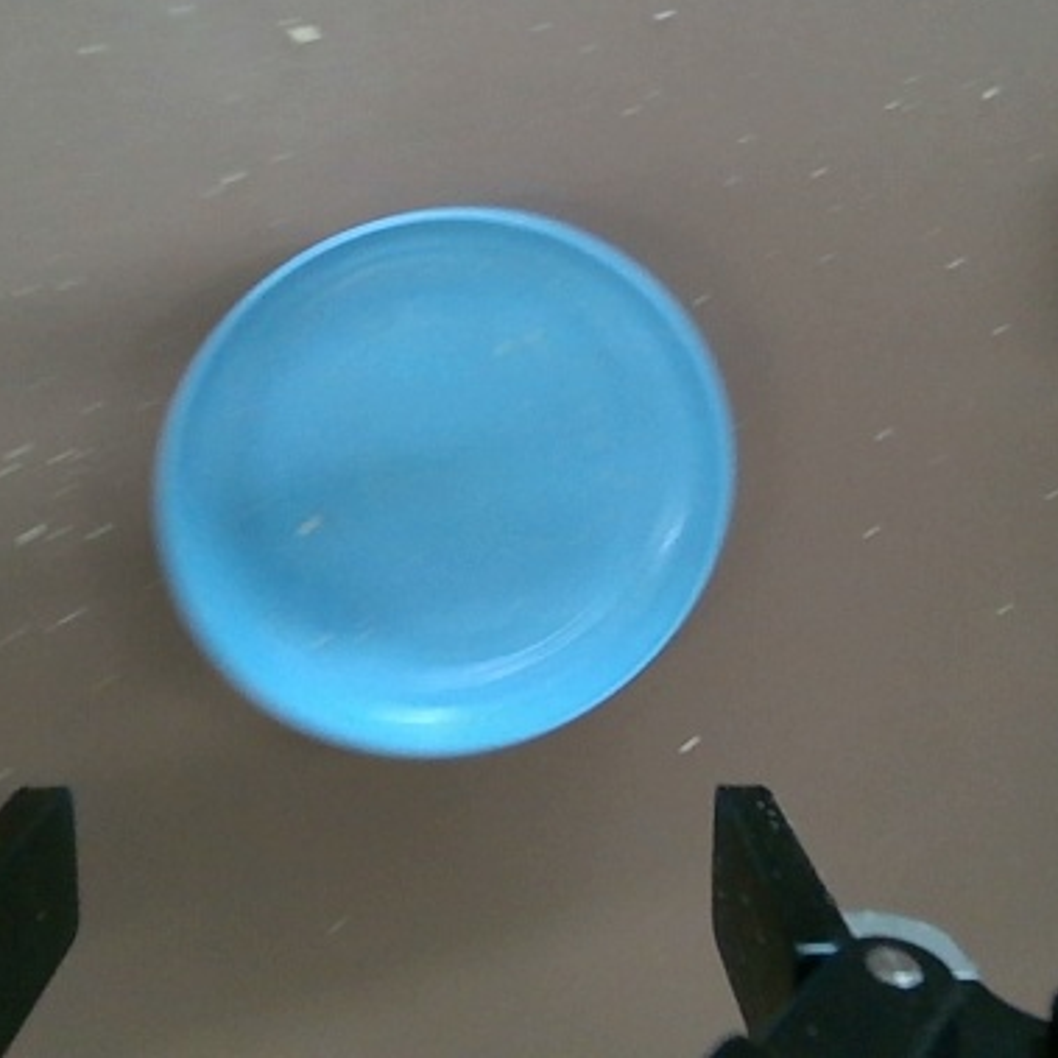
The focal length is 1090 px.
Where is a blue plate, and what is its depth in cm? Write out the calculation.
Location: (442, 478)
Edge pixels: (240, 686), (648, 278)
Apparent size = sqrt((648 - 240)^2 + (686 - 278)^2) = 577 px
Actual size ≈ 19.9 cm
Distance = focal length * actual size / apparent size = 1090 * 19.9 / 577 = 37.6 cm
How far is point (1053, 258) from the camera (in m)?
0.419
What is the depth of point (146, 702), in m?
0.398
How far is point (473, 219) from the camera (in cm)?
35.2
